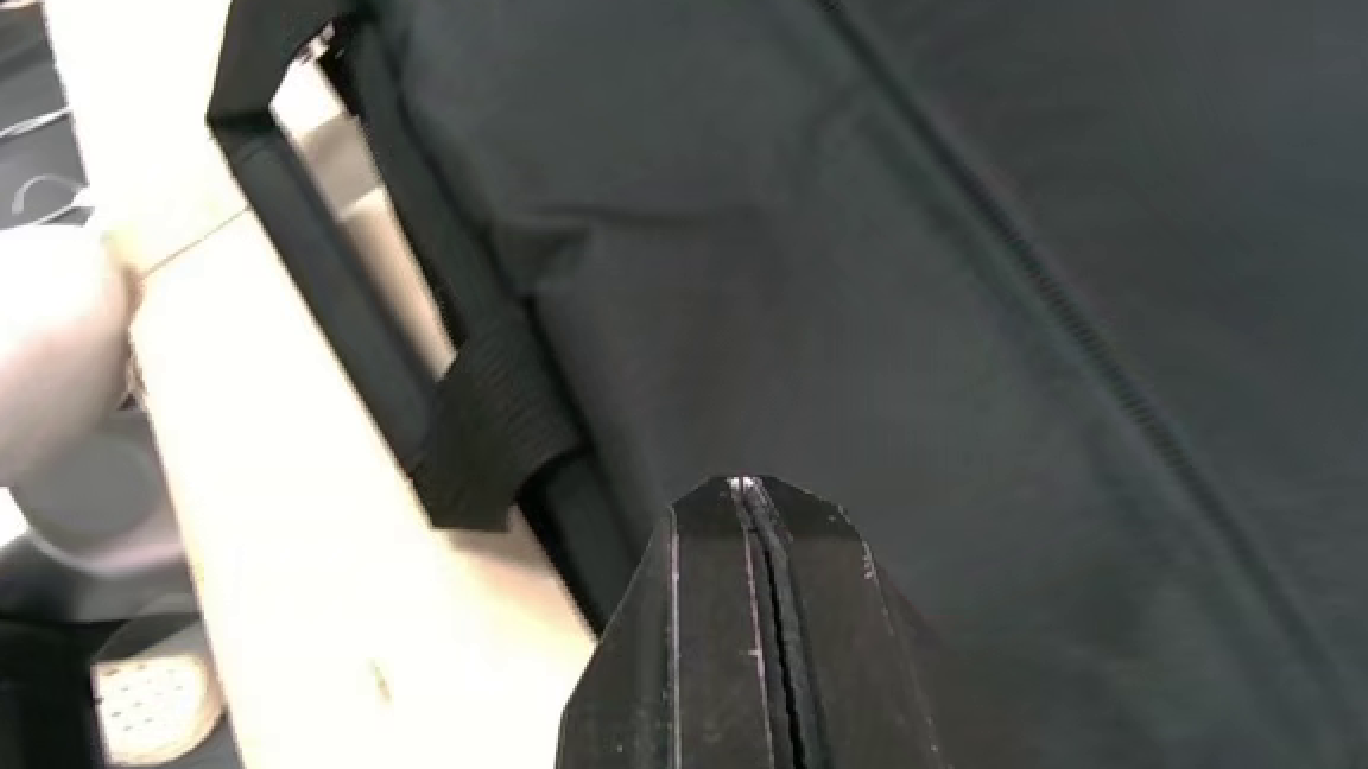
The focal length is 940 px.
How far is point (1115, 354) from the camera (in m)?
0.17
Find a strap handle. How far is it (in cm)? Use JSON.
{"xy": [473, 435], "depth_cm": 20.1}
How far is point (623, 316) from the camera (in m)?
0.20
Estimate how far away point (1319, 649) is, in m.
0.15
